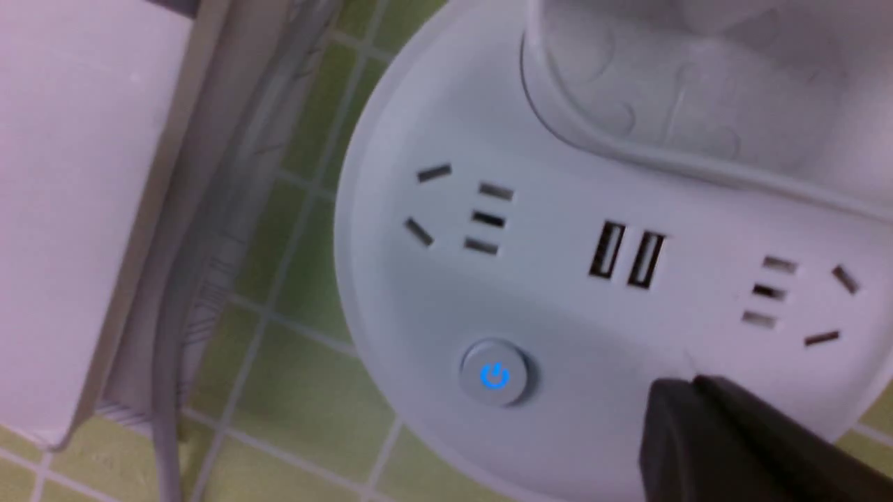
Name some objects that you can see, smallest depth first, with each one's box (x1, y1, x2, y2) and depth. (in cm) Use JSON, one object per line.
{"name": "round white power strip", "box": [335, 0, 893, 501], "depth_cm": 14.2}
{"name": "grey cable", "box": [151, 0, 341, 502], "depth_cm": 17.0}

